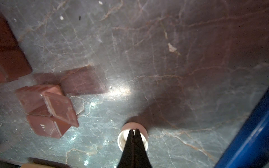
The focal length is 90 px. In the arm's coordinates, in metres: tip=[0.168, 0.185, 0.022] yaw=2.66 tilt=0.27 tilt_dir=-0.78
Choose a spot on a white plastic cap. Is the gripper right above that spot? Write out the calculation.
White plastic cap: pixel (143, 131)
Spot straight below the gripper: (134, 126)
Gap right in the image ≈ 0.010 m
Gap up in the image ≈ -0.002 m
Image right, in the arm's axes = (cos(yaw), sin(yaw)) = (cos(2.66), sin(2.66)) = (-0.886, 0.463)
Image up, in the arm's axes = (-sin(yaw), cos(yaw)) = (-0.463, -0.886)
Move = gap right × image right + gap up × image up = 0.010 × (-0.886, 0.463) + (-0.002) × (-0.463, -0.886) = (-0.008, 0.006) m
Target = tip + move = (0.168, 0.185) + (-0.008, 0.006) = (0.160, 0.191) m
Distance to move = √((-0.008)² + 0.006²) = 0.010 m
Lined up (within 0.02 m)? 0.010 < 0.02, so yes
